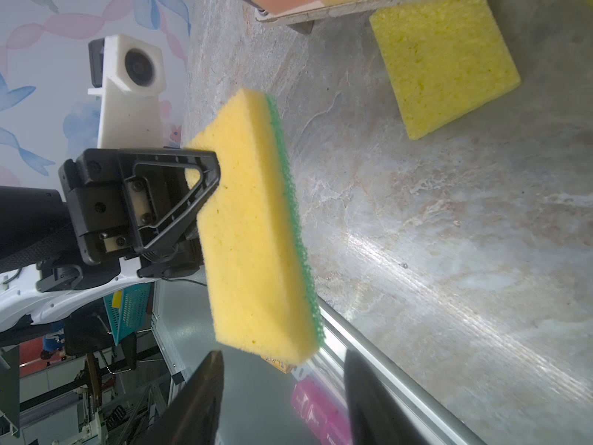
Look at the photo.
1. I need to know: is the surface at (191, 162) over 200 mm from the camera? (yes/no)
No
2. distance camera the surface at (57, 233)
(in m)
0.188 m
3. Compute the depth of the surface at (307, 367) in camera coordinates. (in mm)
362 mm
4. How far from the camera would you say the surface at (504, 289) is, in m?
0.207 m
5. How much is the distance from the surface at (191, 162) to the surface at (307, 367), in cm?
32.5 cm
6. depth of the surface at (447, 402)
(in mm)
242 mm
